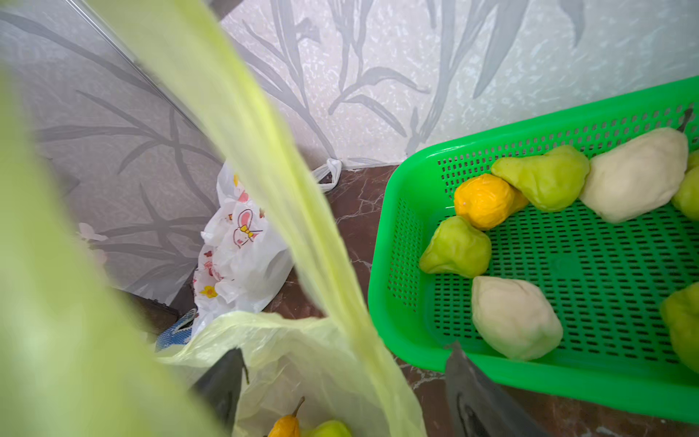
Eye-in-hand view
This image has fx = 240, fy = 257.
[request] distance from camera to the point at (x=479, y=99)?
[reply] 15.0 in
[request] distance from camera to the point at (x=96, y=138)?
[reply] 23.4 in
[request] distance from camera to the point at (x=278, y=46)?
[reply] 17.9 in
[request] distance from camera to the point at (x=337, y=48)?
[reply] 16.3 in
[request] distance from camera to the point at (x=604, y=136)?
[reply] 10.3 in
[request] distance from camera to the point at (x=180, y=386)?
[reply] 2.6 in
